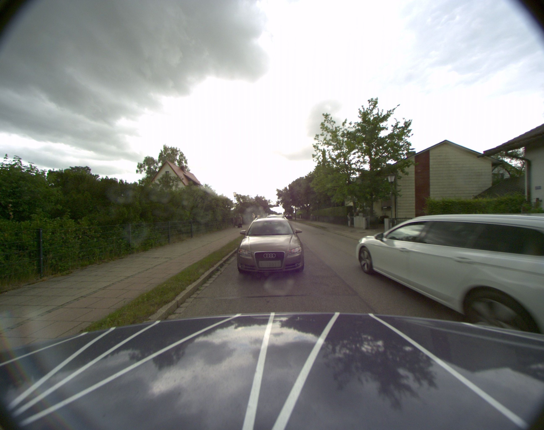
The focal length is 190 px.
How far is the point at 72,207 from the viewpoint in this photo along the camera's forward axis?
20.5 feet

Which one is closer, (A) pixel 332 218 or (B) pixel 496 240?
(B) pixel 496 240

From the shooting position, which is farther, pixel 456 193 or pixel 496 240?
pixel 456 193

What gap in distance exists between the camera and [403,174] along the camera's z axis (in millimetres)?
19742

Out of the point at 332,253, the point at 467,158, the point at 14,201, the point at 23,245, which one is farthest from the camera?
the point at 467,158

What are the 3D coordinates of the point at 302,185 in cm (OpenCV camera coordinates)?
(843, -912, 5558)

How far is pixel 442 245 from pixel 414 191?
2112cm

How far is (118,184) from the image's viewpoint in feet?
24.9

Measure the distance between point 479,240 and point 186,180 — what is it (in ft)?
105

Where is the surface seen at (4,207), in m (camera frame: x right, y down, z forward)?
(-6.32, -0.23, 4.49)

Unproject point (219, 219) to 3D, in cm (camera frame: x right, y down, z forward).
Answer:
(-486, 18, 1719)

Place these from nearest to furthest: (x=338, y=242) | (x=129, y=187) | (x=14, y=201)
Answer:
(x=14, y=201), (x=129, y=187), (x=338, y=242)

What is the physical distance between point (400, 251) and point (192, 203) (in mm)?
13031

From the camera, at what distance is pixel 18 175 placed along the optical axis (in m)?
5.01

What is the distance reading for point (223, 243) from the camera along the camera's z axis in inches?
412

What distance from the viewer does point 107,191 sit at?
22.8 ft

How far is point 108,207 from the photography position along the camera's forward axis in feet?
24.4

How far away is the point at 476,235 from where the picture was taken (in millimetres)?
2345

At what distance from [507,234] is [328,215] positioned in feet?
94.0

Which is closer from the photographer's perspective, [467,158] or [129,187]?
[129,187]

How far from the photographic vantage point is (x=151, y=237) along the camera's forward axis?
26.8ft

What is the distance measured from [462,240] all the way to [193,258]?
7070 mm

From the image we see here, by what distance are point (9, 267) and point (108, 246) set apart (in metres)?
1.93
